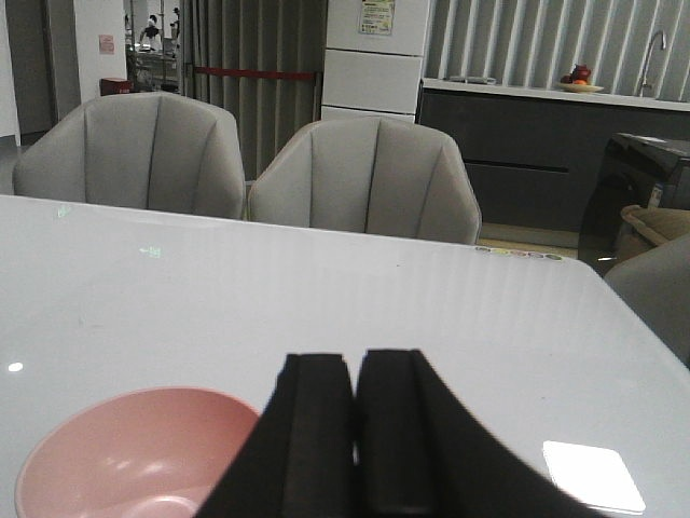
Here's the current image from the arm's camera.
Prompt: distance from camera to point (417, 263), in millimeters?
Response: ~771 millimeters

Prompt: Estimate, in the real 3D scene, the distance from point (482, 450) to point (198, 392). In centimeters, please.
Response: ~29.6 centimeters

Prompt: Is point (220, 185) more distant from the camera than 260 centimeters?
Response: No

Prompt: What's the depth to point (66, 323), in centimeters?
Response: ~53.6 centimeters

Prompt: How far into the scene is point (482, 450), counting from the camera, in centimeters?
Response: ~7.8 centimeters

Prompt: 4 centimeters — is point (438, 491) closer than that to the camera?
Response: No

